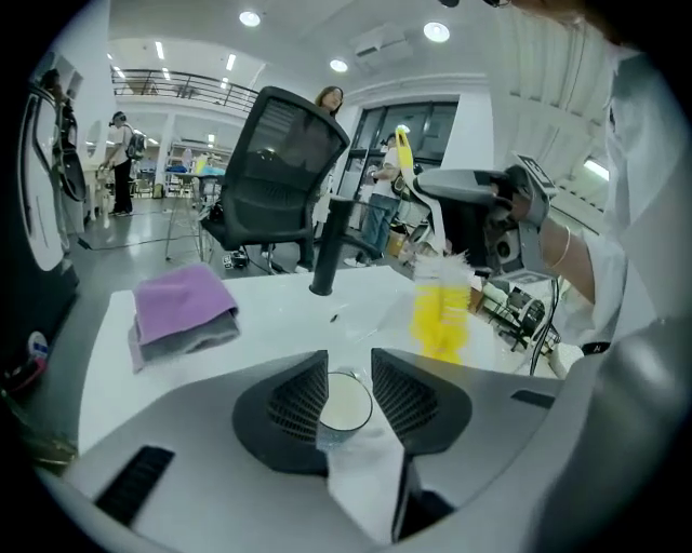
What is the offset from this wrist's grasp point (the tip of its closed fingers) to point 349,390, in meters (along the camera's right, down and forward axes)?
(-0.006, 0.086, 0.057)

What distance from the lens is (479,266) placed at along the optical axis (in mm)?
153

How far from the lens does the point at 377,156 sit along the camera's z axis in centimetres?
411.5

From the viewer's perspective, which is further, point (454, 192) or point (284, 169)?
point (284, 169)

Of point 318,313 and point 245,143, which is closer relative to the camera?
point 318,313

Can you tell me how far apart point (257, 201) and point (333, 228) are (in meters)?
0.52

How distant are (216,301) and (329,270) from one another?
0.18 meters

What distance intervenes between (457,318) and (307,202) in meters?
0.86

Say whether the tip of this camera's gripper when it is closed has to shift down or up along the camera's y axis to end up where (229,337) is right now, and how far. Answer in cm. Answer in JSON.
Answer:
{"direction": "down", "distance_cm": 2.6}

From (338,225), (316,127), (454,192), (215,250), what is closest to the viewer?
(454,192)

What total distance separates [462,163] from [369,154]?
2.78 meters

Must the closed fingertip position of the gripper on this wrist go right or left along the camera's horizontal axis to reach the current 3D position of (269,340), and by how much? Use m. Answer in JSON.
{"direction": "left", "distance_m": 0.108}

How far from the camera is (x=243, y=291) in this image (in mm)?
236

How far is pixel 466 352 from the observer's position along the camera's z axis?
0.871 feet

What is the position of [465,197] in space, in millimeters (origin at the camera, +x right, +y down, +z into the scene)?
(112, -72, 128)

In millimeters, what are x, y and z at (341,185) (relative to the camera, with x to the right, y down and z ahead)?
(-237, -3002, 5185)

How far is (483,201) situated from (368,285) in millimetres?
312

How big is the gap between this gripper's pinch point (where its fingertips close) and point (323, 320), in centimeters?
16.6

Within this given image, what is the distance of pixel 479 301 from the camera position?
235.6 centimetres

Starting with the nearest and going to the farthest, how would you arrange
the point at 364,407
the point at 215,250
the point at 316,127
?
the point at 364,407, the point at 316,127, the point at 215,250

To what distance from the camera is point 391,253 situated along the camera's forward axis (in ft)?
10.77

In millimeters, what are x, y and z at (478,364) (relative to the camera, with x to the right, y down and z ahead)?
(251, 178, 239)

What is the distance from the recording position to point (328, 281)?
29.6 centimetres

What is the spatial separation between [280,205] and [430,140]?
4.48 metres

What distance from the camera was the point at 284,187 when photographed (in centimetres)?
64.1

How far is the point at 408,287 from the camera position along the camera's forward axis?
1.594 ft

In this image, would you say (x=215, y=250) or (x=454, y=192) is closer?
(x=454, y=192)
